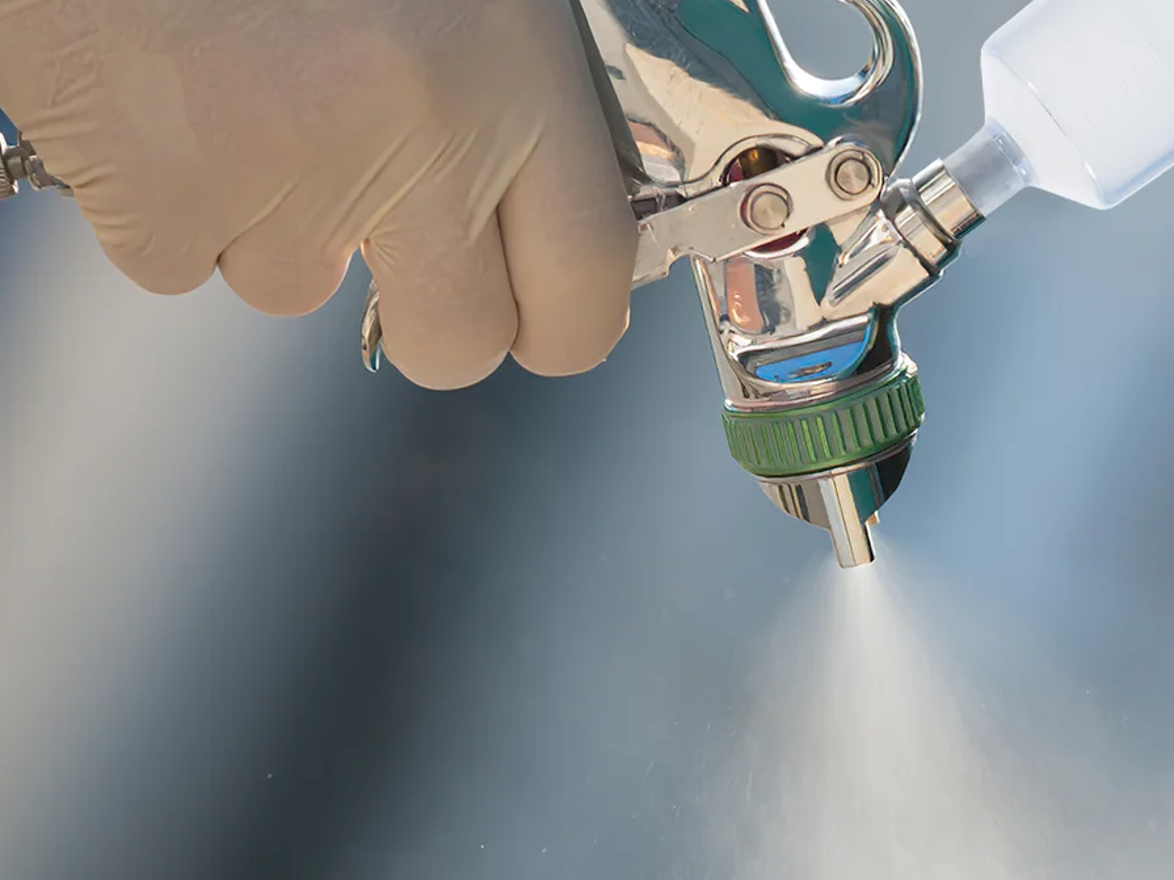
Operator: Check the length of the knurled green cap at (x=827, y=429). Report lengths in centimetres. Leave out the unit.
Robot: 3.3
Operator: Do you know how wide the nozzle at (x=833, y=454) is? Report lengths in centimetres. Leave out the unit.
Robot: 2.9
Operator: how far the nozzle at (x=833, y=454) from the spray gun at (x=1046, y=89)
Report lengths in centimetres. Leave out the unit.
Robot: 7.5
